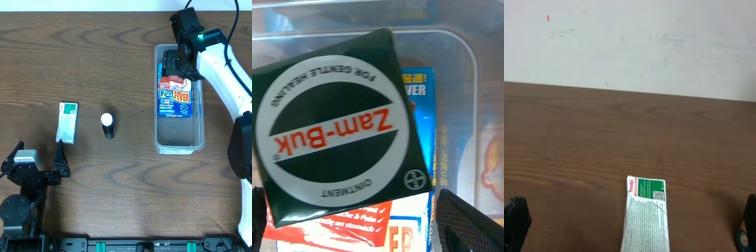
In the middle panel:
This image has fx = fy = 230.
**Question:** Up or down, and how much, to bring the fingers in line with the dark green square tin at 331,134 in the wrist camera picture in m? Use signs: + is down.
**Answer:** -0.031

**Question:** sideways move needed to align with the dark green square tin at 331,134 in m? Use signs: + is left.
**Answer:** +0.007

